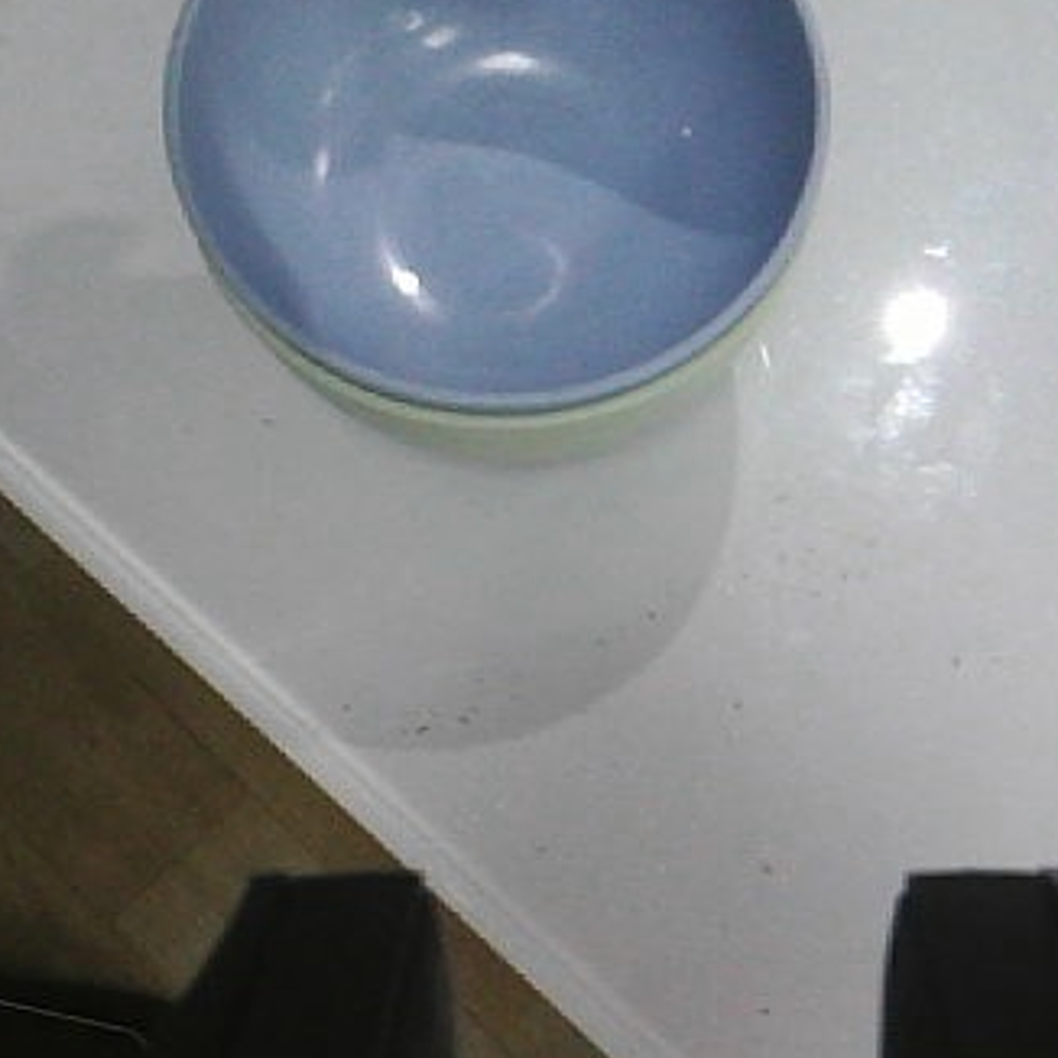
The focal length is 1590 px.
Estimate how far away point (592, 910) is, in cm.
34.5
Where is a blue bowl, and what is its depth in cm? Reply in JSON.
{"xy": [491, 89], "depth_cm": 39.5}
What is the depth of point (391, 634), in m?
0.369
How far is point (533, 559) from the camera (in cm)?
37.8
